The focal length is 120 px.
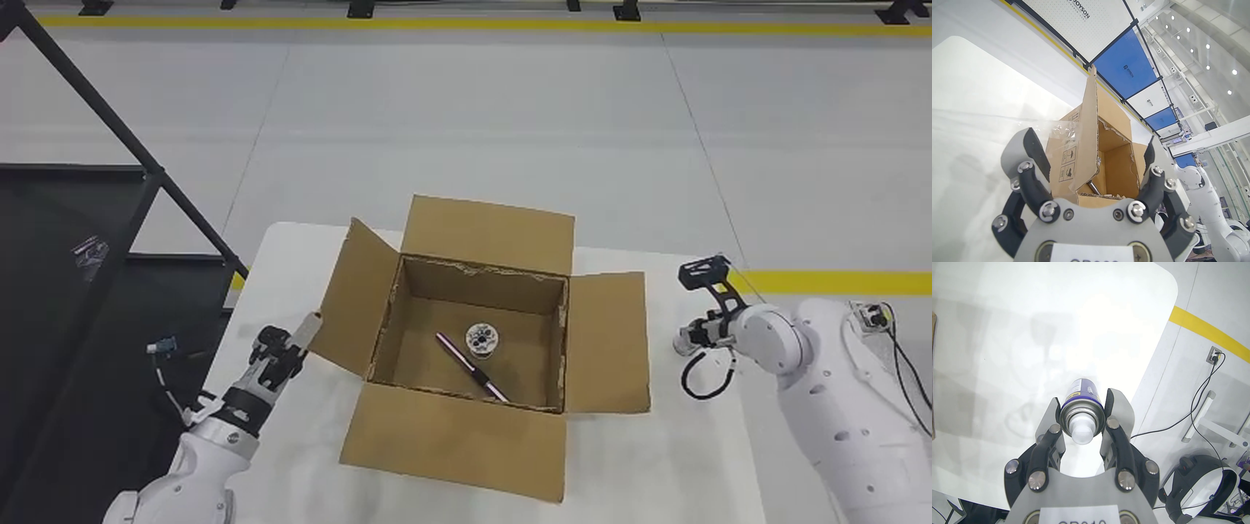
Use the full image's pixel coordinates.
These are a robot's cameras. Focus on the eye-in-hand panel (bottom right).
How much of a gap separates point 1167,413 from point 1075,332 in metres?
0.959

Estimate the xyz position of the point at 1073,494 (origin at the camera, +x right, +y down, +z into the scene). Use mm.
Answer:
(-7, 48, 58)

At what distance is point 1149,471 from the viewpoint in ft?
0.218

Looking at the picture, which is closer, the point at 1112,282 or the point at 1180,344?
the point at 1112,282

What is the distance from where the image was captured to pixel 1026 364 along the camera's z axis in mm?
190

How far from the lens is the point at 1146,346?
0.652 ft

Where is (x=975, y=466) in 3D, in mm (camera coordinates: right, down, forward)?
(-241, 152, 247)

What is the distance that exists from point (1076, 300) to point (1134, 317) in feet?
0.306

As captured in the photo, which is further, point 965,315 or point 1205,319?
point 1205,319

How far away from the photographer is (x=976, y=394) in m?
0.197

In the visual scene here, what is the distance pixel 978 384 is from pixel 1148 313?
298 mm

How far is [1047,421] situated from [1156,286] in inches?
9.67

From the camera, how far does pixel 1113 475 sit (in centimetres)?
6.5

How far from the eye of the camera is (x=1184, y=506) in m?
0.930

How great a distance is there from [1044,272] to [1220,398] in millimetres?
1396

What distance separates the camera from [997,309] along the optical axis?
0.160 metres

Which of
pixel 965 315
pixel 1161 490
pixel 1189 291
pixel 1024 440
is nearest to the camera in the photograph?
pixel 965 315

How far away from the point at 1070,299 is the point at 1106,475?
0.688 ft

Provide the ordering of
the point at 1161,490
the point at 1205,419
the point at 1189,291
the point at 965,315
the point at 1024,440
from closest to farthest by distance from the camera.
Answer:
1. the point at 965,315
2. the point at 1024,440
3. the point at 1189,291
4. the point at 1205,419
5. the point at 1161,490

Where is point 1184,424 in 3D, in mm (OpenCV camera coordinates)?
(773, 230, 932)

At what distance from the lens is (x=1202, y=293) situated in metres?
0.677

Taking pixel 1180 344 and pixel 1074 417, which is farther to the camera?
pixel 1180 344

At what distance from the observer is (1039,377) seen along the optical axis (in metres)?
0.199
